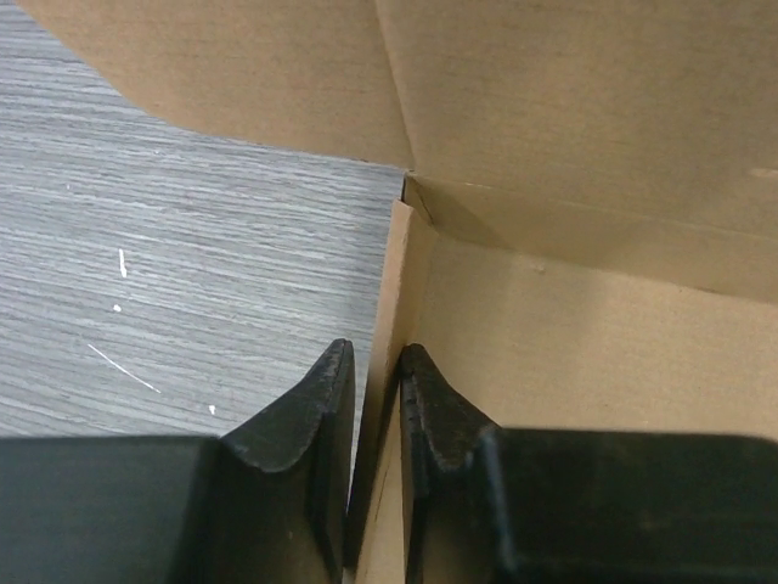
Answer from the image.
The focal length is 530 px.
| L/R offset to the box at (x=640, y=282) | 82 mm to the right |
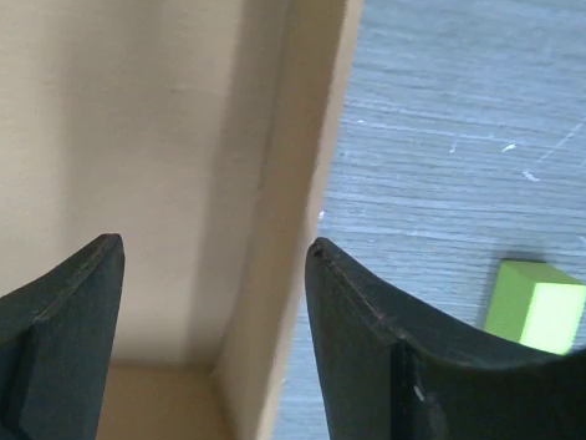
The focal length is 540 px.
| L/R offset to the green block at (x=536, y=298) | 136 mm to the right |
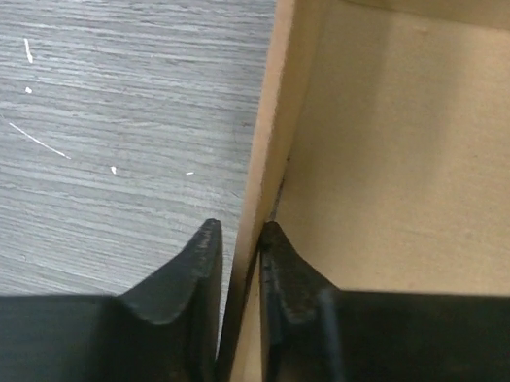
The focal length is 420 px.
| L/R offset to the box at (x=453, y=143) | 75 mm to the right |
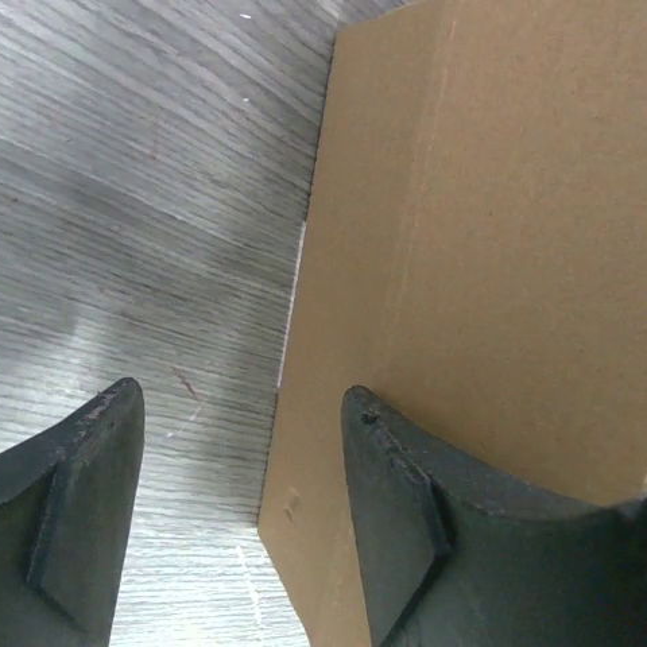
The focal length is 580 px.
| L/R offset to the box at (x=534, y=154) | 56 mm to the right |
